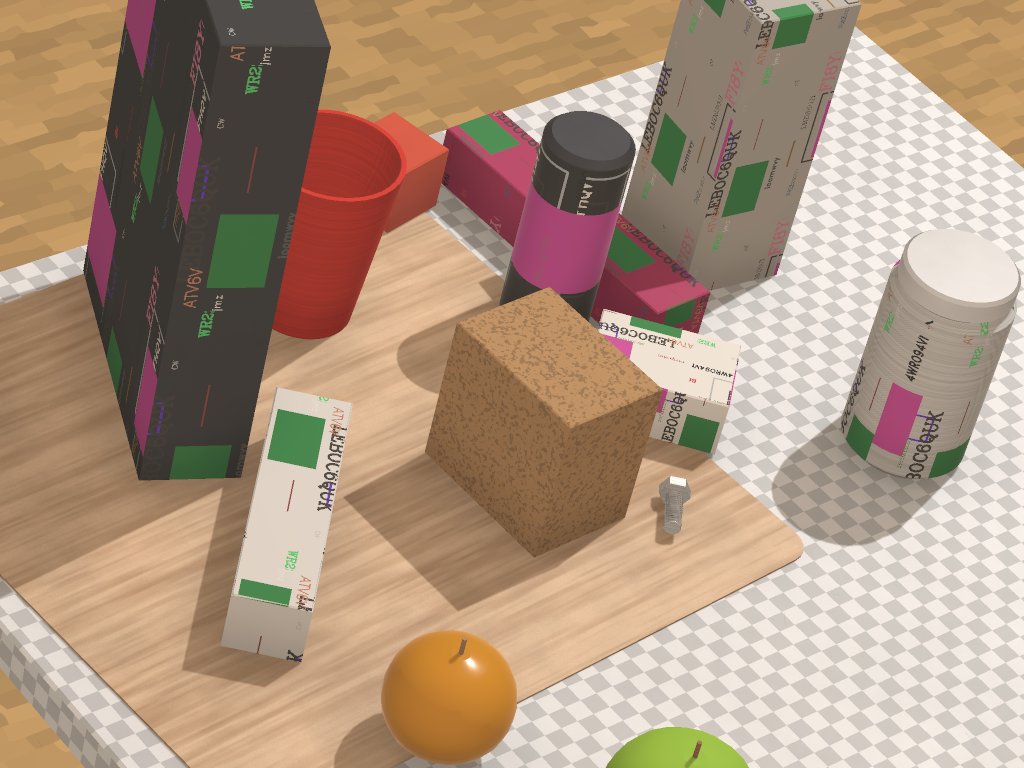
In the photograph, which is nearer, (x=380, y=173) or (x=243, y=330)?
(x=243, y=330)

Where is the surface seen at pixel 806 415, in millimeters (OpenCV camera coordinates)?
(170, 18, 2237)

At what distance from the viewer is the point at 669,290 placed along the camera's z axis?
223.6 cm

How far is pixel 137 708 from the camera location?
195.3cm

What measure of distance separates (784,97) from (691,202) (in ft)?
0.291

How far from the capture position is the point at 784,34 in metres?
2.185

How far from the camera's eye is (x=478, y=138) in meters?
2.311

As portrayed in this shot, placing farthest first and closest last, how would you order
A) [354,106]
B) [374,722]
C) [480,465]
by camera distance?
[354,106], [480,465], [374,722]

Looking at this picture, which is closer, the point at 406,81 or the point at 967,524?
the point at 967,524

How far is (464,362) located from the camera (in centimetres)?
208.9

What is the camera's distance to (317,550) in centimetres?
201.1

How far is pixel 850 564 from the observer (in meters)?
2.147

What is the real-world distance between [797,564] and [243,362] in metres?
0.333

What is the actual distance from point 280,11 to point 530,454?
11.53 inches

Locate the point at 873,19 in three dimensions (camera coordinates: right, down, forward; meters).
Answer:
(0.379, -0.383, 4.071)

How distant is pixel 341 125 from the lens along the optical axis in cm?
218.1

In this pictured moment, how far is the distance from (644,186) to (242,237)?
391mm
